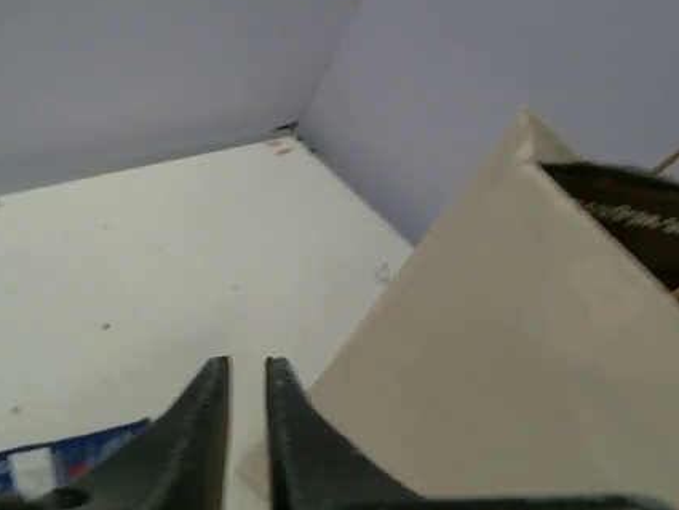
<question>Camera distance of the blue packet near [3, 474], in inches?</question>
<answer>15.2 in</answer>
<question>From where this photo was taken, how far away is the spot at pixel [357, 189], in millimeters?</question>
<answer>913 mm</answer>
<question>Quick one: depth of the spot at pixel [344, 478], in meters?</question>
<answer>0.078 m</answer>
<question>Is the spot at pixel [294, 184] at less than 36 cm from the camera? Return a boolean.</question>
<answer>false</answer>
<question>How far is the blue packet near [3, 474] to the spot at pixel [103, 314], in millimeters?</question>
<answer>160 mm</answer>
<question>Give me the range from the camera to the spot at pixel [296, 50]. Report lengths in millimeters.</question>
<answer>805 mm</answer>
